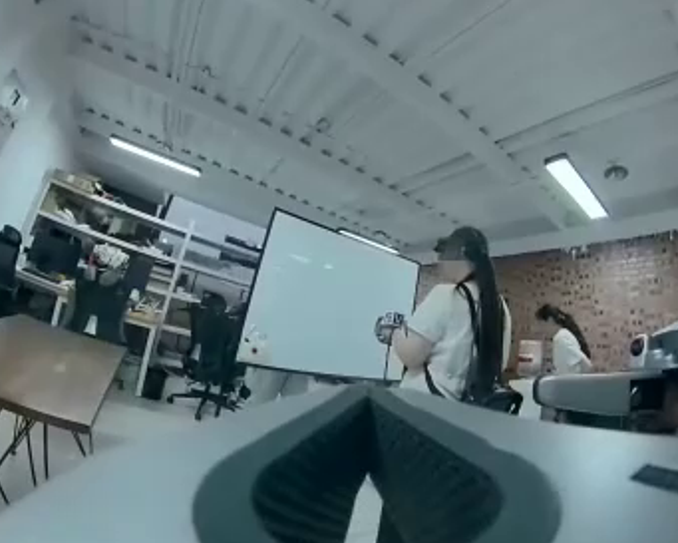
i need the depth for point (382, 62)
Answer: Maybe 2569 mm.
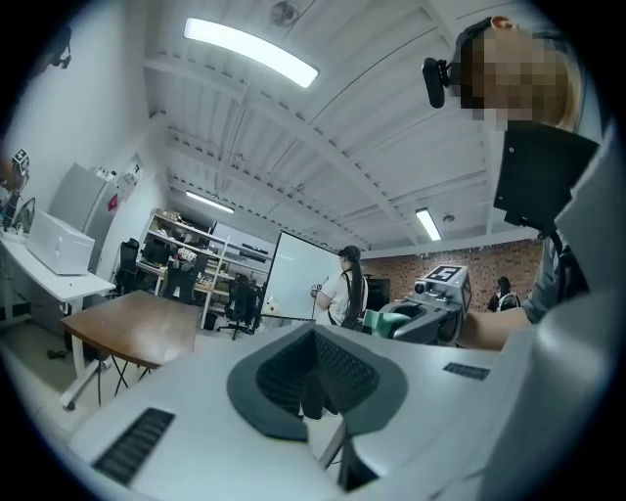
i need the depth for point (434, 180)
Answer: Maybe 2688 mm.
